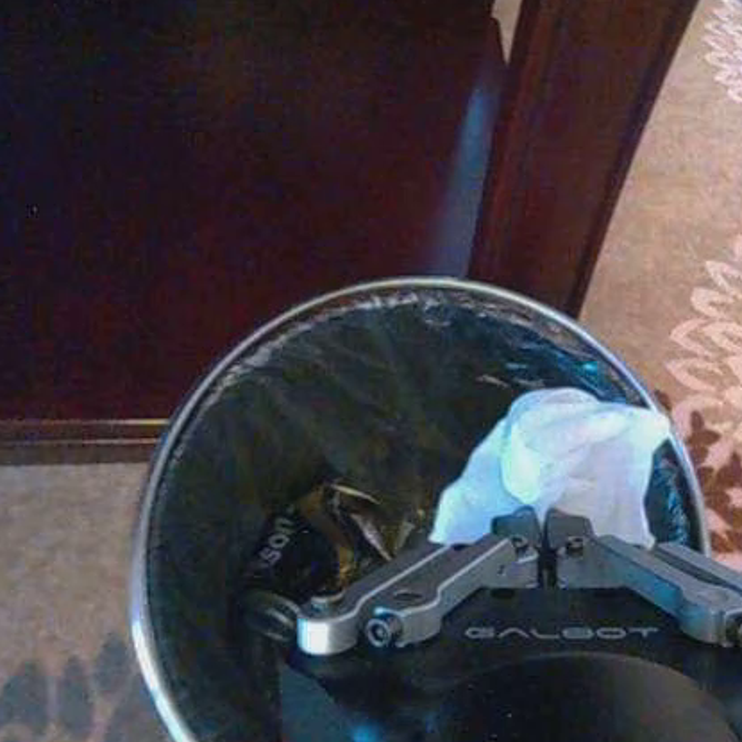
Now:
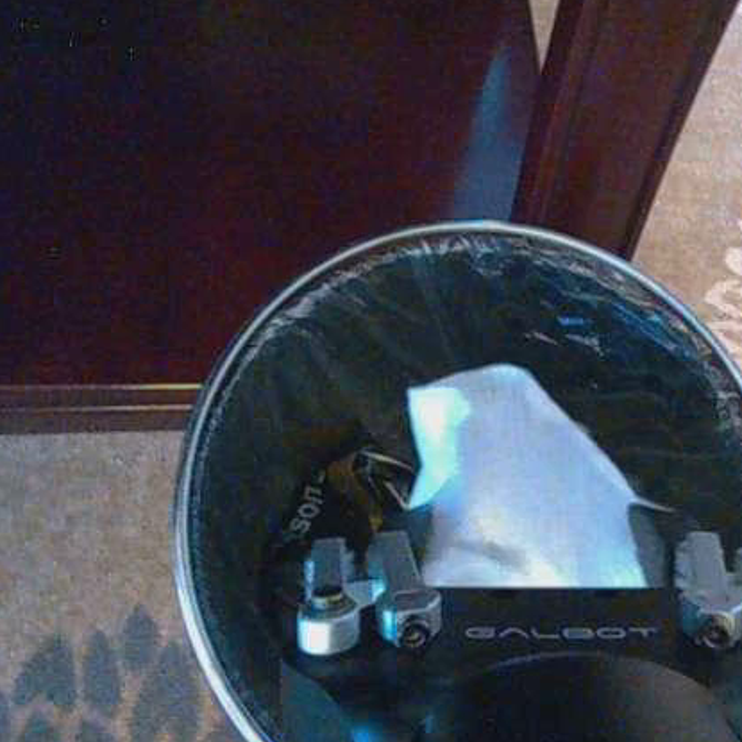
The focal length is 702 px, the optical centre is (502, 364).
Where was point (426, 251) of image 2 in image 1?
[377, 304]
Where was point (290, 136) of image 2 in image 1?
[271, 183]
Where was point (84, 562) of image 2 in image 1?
[63, 590]
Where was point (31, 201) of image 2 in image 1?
[23, 245]
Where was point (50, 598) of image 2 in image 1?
[28, 624]
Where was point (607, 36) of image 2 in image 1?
[545, 109]
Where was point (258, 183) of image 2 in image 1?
[239, 228]
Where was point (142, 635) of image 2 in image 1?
[116, 661]
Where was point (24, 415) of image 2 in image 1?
[9, 448]
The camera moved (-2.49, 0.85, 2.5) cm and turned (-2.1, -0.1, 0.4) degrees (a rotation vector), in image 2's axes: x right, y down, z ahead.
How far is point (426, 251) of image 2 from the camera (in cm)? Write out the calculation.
Match in image 1: (377, 304)
Lens distortion: small
Corrected for the turn = (377, 304) rotated by (2.1, 0.1, -0.4) degrees = (377, 279)
Disparity in x = 377 - 426 = -49 px
Pixels from centre = 377 - 502 = -125 px
Depth = (focal length * move right - pixels from centre * move ahead) / disparity = (702 * (-2.49) - (-125) * 2.5) / (-49) = (-1747.98 - (-312.5)) / (-49) = -1435.48 / (-49) = 29.3 cm
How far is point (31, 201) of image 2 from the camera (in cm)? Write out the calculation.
Match in image 1: (23, 245)
Lens distortion: small
Corrected for the turn = (23, 245) rotated by (2.1, 0.1, -0.4) degrees = (21, 222)
Disparity in y = 222 - 201 = 21 px
Pixels from centre = 222 - 364 = -142 px
Depth = (focal length * move down - pixels from centre * move ahead) / disparity = (702 * 0.85 - (-142) * 2.5) / 21 = (596.7 - (-355)) / 21 = 951.7 / 21 = 45.3 cm
